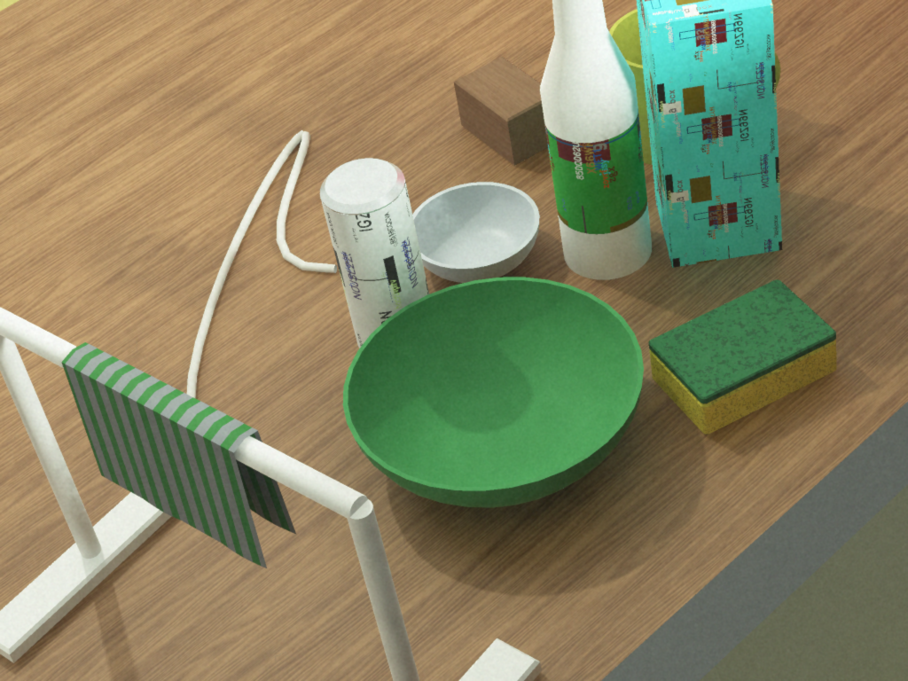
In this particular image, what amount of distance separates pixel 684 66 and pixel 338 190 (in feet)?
0.73

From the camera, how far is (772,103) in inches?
45.43

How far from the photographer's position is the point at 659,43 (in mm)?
1118

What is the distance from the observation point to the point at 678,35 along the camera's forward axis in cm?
111.5

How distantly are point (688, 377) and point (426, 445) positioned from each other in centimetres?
16.7

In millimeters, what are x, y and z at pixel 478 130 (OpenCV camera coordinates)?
(18, -154, 1368)

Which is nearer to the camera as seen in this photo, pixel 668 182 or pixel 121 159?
pixel 668 182

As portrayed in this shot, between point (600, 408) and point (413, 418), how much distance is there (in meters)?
0.12

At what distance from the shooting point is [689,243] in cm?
122.6

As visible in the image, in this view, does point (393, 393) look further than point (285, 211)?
No

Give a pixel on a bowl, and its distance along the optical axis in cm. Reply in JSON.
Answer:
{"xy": [476, 230], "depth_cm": 129.1}

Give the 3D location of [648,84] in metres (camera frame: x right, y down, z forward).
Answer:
(0.125, -0.164, 1.189)

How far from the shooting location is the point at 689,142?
3.837ft

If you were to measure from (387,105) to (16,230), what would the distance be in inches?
11.59

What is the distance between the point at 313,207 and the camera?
4.417 ft

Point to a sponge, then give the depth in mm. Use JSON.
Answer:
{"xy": [742, 356], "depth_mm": 1122}

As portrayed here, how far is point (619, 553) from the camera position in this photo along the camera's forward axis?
1067mm

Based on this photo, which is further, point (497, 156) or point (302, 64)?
point (302, 64)

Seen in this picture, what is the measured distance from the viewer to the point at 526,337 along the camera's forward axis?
118.3cm
